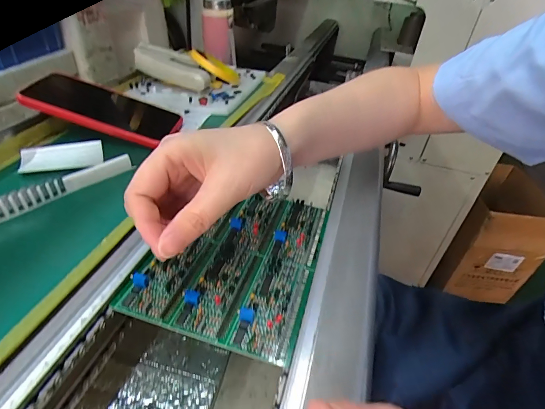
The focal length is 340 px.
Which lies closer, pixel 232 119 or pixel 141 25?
pixel 232 119

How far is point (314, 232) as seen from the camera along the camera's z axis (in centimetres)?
30.7

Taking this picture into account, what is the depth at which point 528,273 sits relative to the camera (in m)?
1.091

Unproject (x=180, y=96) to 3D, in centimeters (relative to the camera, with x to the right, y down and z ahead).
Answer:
(-12.9, -15.1, 47.4)

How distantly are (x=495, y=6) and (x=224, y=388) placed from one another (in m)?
0.878

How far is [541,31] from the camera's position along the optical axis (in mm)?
239

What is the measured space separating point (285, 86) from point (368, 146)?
0.317m

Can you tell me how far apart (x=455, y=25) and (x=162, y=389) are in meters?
0.825

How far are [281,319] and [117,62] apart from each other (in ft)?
1.782

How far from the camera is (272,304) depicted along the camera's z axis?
0.798 feet

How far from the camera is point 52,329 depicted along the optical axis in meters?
0.205

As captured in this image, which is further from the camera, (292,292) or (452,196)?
(452,196)

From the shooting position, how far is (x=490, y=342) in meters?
0.364

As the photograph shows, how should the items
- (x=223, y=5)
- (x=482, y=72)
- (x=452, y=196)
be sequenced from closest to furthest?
(x=482, y=72), (x=223, y=5), (x=452, y=196)

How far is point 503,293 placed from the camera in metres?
1.172

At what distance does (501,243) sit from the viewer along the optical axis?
1042mm

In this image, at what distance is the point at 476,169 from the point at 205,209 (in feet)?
2.955

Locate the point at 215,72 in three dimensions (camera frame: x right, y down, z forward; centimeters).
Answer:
(-8.3, -19.3, 49.6)

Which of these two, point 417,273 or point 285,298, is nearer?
point 285,298

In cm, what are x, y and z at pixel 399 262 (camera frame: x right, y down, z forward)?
(38.2, 17.5, 102.1)

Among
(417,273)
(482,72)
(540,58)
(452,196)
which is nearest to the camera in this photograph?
(540,58)

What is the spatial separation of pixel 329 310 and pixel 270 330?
0.042 metres

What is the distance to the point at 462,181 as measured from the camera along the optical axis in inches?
35.63
